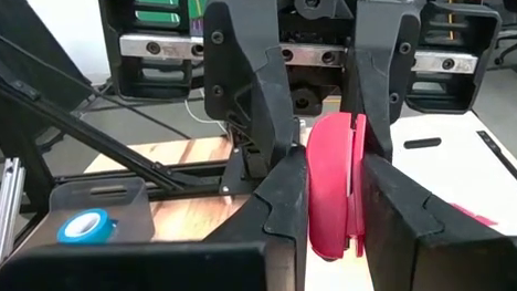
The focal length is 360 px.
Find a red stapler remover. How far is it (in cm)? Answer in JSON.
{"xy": [335, 143], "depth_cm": 10.1}
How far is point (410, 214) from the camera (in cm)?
6.6
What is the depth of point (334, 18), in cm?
17.0
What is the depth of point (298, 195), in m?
0.074
